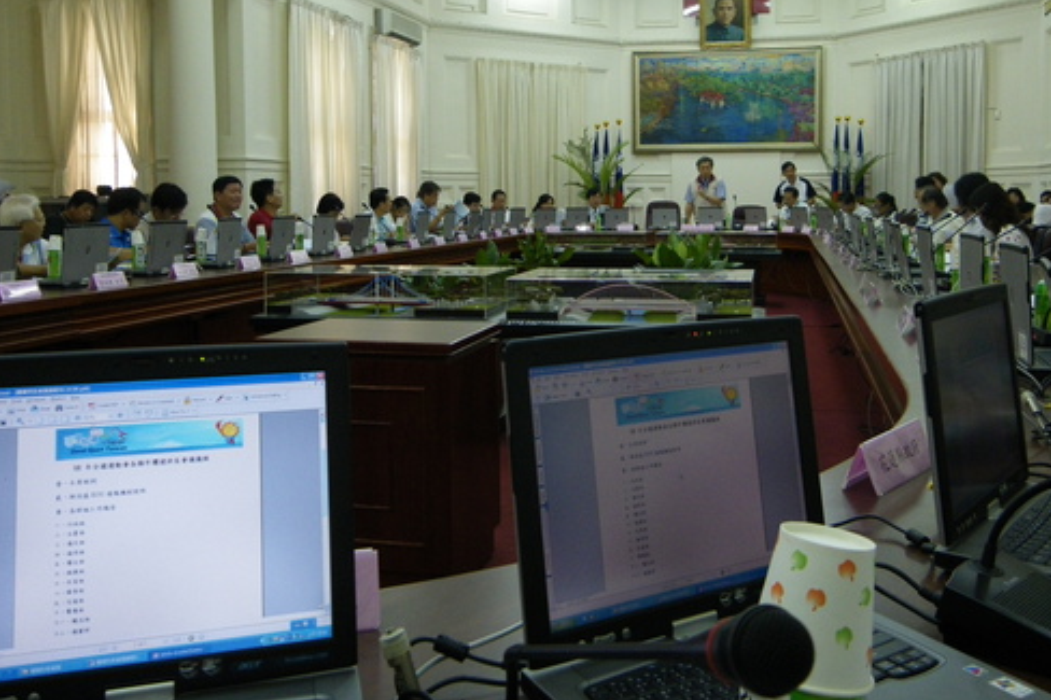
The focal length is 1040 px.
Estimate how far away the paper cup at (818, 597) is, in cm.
59.0
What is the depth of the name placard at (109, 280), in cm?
496.0
